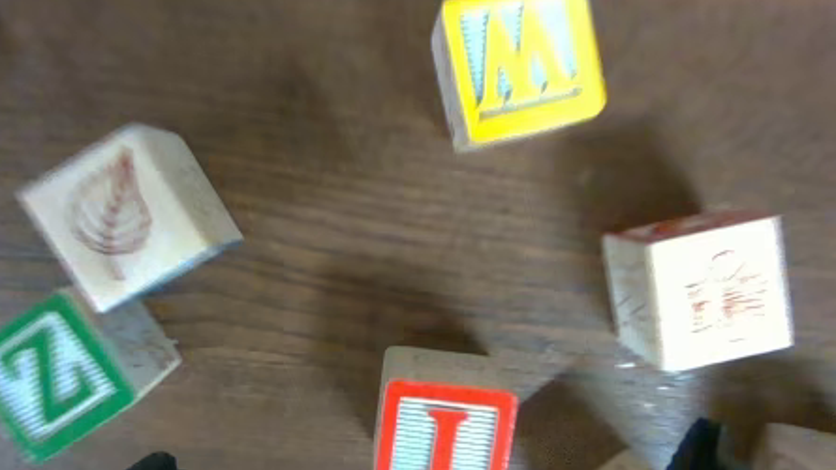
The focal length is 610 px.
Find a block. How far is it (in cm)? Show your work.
Location: (126, 209)
Endpoints: (88, 147), (168, 279)
Size in the image = √((168 - 88)² + (279 - 147)²) = 154 px
Physical size ≈ 3.3 cm
Depth = focal length × physical size / size in the image = 610 × 3.3 / 154 = 13.1 cm
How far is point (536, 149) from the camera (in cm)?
16.2
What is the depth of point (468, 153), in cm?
16.2
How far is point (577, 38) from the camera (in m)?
0.128
